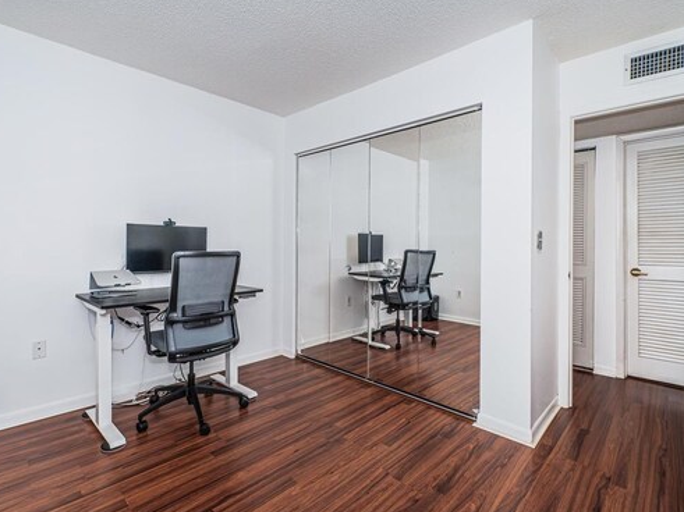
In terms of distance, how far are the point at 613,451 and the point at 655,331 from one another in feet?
5.91

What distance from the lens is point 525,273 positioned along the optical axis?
2.37 metres

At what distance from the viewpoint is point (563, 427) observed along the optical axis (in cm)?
257

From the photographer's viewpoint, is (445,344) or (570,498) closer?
(570,498)

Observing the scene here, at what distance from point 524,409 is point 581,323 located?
1940 millimetres

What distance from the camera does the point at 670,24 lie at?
245 cm

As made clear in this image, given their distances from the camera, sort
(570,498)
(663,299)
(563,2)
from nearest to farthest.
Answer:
1. (570,498)
2. (563,2)
3. (663,299)

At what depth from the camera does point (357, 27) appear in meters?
2.38

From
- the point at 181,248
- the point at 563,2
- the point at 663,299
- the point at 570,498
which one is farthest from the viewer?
the point at 663,299

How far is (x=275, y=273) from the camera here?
12.9 ft

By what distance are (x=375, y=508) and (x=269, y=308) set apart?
246 centimetres

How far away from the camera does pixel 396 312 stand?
3.57 metres

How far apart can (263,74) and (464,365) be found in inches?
111

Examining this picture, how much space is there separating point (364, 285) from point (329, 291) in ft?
1.28

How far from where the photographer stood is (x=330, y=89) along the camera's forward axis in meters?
3.33

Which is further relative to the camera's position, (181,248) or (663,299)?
(663,299)

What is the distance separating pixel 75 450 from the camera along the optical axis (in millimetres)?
2059

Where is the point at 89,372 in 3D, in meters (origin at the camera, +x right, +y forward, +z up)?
(-1.94, 2.63, -0.89)

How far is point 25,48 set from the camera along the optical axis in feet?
7.64

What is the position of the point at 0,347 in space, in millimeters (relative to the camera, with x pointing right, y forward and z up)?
(-2257, 2228, -603)

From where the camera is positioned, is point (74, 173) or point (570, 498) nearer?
point (570, 498)

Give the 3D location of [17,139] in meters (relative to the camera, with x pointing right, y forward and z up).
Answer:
(-2.18, 2.30, 0.78)

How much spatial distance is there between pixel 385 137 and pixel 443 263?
3.93 feet
